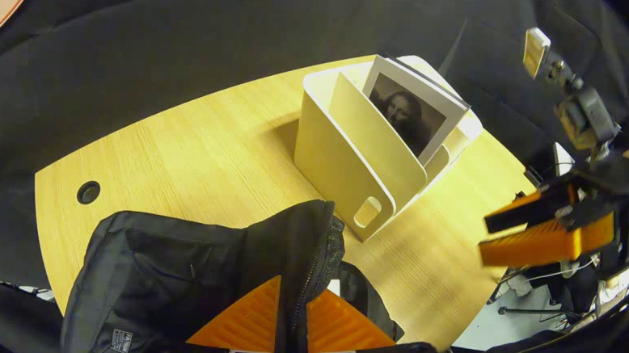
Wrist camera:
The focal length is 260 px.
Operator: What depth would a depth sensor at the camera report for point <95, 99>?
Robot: 0.34 m, roughly.
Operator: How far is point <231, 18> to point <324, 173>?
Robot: They're about 0.38 m apart.
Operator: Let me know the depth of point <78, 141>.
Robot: Its depth is about 0.39 m.
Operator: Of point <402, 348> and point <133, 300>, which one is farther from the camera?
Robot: It would be point <133, 300>.
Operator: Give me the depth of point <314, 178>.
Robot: Its depth is about 0.45 m.
